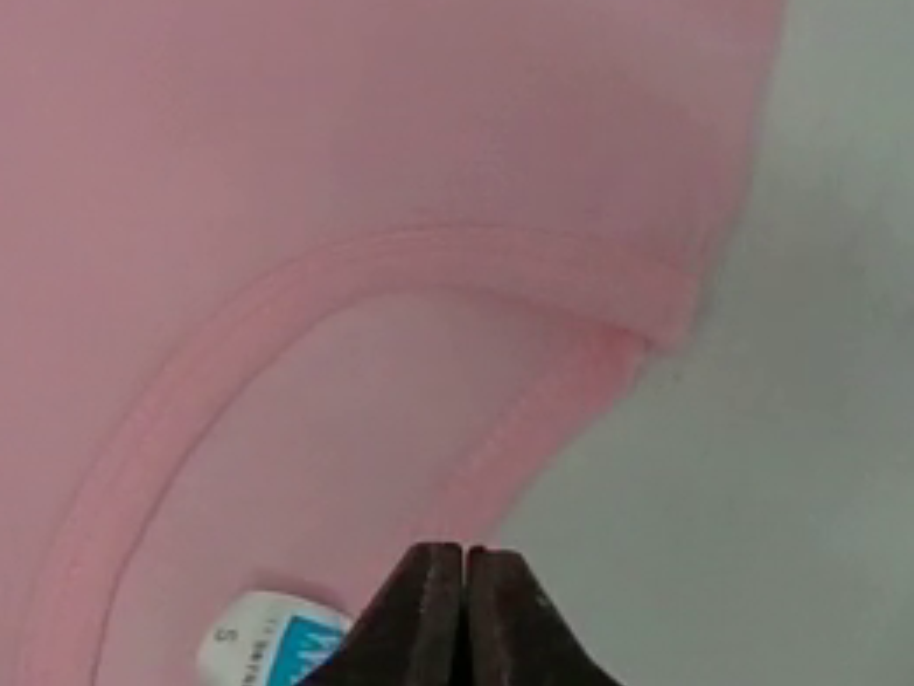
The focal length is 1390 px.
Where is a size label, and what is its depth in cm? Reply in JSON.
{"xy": [271, 642], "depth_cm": 27.2}
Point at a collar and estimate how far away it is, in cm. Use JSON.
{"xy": [369, 299], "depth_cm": 25.8}
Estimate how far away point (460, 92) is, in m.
0.25
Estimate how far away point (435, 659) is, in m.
0.11
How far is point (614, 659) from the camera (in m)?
0.28
